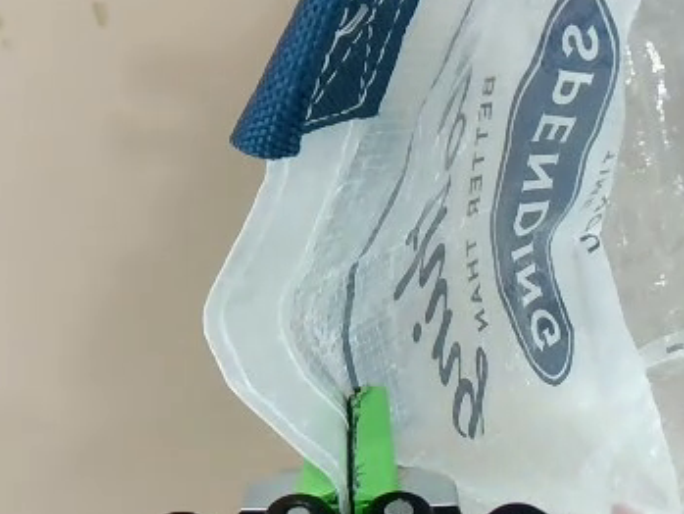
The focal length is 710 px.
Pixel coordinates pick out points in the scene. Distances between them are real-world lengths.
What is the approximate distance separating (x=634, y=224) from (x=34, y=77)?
12.17 inches

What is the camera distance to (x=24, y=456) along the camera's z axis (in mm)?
373

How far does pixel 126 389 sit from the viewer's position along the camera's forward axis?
364 millimetres

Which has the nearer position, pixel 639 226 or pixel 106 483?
pixel 639 226

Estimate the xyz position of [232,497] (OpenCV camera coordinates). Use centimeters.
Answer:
(-6.1, 13.3, 37.6)

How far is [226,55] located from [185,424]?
0.193 meters

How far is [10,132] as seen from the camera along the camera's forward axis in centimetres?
33.7

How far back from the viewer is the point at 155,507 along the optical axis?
37.8 cm

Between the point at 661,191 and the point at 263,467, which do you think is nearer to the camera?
the point at 661,191

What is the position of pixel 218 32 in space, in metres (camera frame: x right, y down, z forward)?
(-0.059, -0.108, 0.328)

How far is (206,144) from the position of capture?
1.111 ft

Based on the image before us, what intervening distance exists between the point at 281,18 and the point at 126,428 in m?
0.229

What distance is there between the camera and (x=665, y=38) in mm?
313

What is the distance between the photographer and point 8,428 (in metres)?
0.370

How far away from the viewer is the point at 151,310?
35.5 cm

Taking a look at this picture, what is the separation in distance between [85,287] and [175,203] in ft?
0.219
